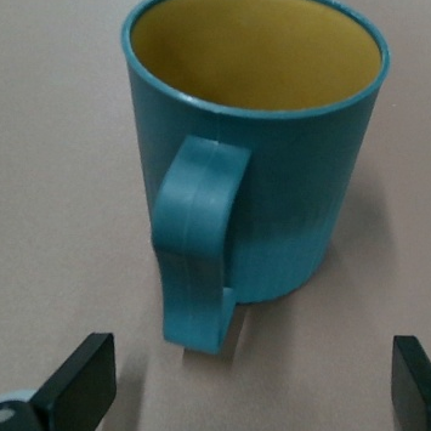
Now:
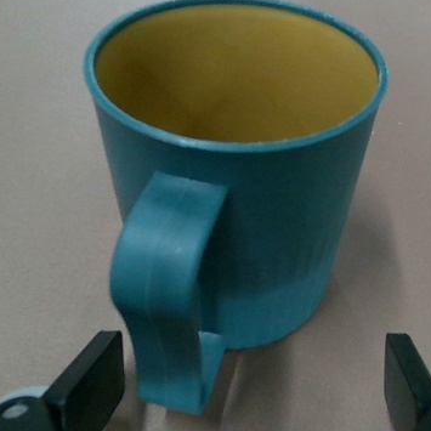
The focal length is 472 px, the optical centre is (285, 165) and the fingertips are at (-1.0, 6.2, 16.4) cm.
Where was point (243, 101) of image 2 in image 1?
[254, 79]
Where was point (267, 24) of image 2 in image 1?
[279, 8]
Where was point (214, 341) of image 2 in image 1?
[227, 293]
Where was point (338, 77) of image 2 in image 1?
[344, 56]
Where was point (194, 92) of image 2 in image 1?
[212, 68]
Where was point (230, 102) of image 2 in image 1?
[241, 80]
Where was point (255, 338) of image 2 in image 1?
[262, 293]
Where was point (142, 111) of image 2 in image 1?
[172, 81]
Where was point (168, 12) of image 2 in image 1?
out of view
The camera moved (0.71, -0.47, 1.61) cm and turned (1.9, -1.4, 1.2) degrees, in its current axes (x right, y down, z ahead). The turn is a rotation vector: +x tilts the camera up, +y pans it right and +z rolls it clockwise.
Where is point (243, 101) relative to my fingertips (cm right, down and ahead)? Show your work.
Same point in image 1: (254, 79)
Lens distortion: small
Without the rotation = (254, 79) rotated by (-1.9, 1.4, -1.2) degrees = (264, 96)
Parallax in x = 264 - 243 = 21 px
Pixels from centre = 264 - 285 = -21 px
Depth = (focal length * move right - pixels from centre * move ahead) / parallax = (472 * 0.71 - (-21) * 1.61) / 21 = (335.12 - (-33.81)) / 21 = 368.93 / 21 = 17.6 cm
Right of the camera = (x - centre x) * depth / focal length = (243 - 285) * 17.6 / 472 = -1.6 cm
Down from the camera = (y - centre y) * depth / focal length = (101 - 165) * 17.6 / 472 = -2.4 cm
Offset = (right, down, depth) - fingertips = (-1.6, -2.4, 17.6) - (-1.0, 6.2, 16.4) = (-0.6, -8.6, 1.2) cm
Would the fingertips close on that exact spot? no
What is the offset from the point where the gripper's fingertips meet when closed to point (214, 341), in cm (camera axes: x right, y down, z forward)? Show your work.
Same point in image 1: (227, 293)
Lens distortion: small
Without the rotation = (227, 293) rotated by (-1.9, 1.4, -1.2) degrees = (241, 311)
Parallax in y = 311 - 341 = -30 px
Pixels from centre = 311 - 165 = 146 px
Depth = (focal length * move down - pixels from centre * move ahead) / parallax = (472 * (-0.47) - 146 * 1.61) / (-30) = (-221.84 - 235.06) / (-30) = -456.9 / (-30) = 15.2 cm
Right of the camera = (x - centre x) * depth / focal length = (214 - 285) * 15.2 / 472 = -2.3 cm
Down from the camera = (y - centre y) * depth / focal length = (341 - 165) * 15.2 / 472 = 5.7 cm
Offset = (right, down, depth) - fingertips = (-2.3, 5.7, 15.2) - (-1.0, 6.2, 16.4) = (-1.3, -0.5, -1.2) cm
Would the fingertips close on that exact spot? yes
